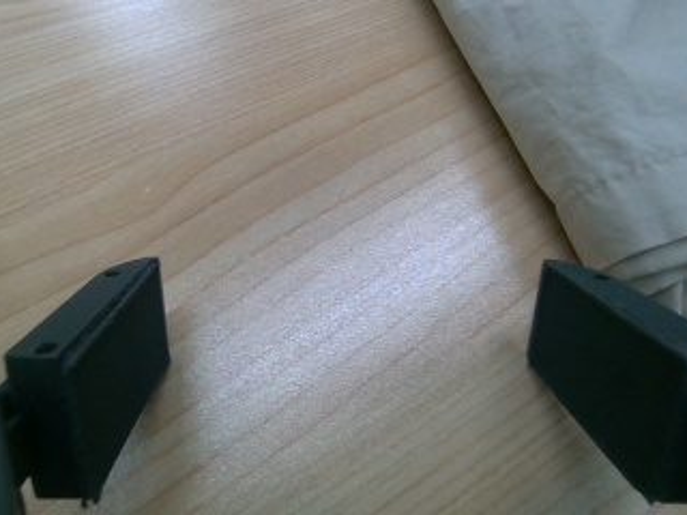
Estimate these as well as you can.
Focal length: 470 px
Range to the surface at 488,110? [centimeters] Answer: 14.2 centimeters
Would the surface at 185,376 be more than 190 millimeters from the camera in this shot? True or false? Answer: false
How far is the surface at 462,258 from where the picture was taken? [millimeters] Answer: 117 millimeters
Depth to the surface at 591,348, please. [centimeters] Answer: 7.9 centimeters
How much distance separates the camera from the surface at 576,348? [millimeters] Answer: 82 millimeters
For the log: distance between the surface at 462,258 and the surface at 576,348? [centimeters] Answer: 4.0 centimeters
